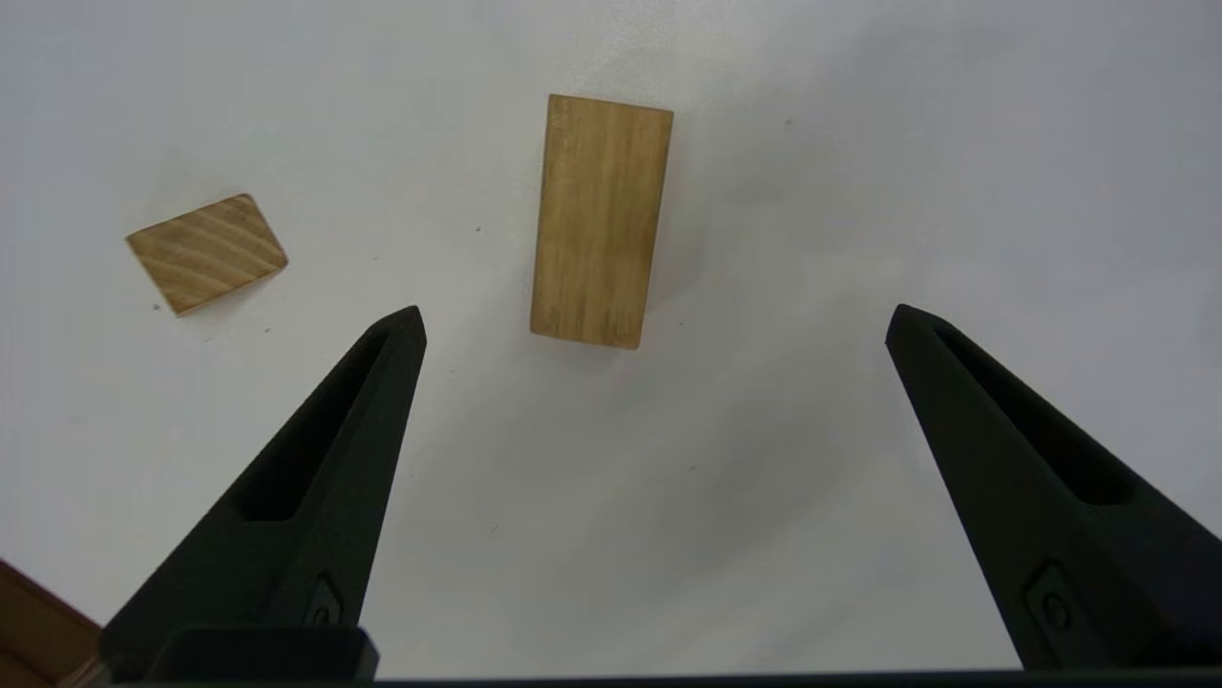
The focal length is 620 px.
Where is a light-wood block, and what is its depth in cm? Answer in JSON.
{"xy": [602, 223], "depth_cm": 15.0}
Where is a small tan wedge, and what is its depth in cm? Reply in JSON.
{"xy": [207, 253], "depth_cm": 18.1}
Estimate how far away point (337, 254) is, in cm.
19.0
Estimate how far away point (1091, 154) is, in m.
0.161
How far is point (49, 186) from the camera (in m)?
0.191
